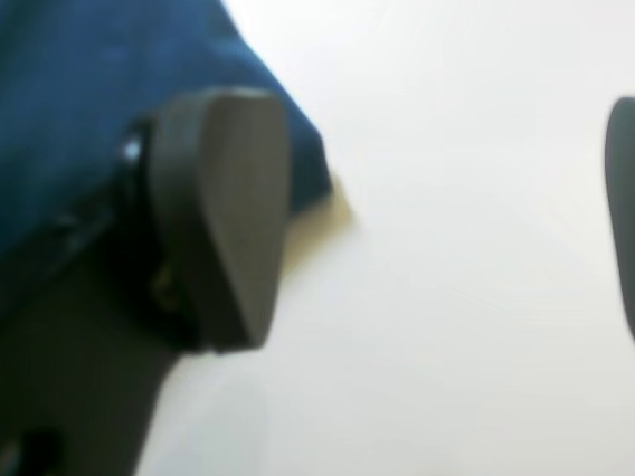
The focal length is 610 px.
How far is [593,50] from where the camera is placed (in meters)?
0.241

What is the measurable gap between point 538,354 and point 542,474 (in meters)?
0.041

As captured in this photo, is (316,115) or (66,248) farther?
(316,115)

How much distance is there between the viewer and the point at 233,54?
0.234 m

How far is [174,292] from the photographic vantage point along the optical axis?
9.0 cm

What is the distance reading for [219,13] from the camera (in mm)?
244

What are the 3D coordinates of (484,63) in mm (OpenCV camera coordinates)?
(69, -73, 243)

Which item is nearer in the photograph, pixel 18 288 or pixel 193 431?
pixel 18 288

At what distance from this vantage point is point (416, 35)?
247mm

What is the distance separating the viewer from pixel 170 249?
8.4 centimetres

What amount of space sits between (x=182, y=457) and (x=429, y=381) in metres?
0.086

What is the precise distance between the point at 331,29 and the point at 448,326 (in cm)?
12.8

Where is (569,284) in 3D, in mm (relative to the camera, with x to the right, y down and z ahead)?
(97, 18, 224)

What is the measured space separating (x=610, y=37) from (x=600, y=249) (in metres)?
0.095

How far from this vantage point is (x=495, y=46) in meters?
0.244

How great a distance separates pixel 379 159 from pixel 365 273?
45mm

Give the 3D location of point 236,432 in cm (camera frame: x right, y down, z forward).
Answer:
(-2.5, 6.6, 22.4)

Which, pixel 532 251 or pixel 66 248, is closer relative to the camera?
pixel 66 248

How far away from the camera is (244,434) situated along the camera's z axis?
0.224 meters

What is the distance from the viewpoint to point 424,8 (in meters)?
0.249

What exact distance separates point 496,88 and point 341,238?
0.089 metres
